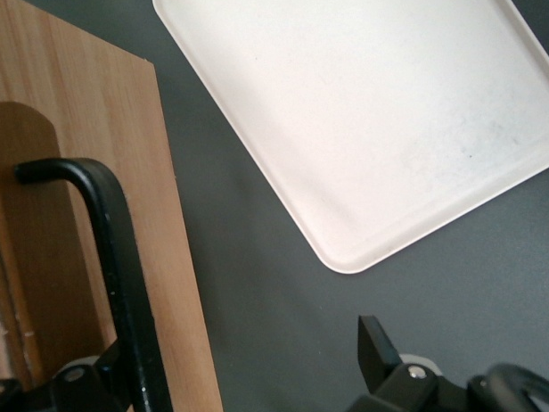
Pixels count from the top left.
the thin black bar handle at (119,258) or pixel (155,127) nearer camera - the thin black bar handle at (119,258)
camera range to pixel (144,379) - 109 mm
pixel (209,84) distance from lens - 371 mm
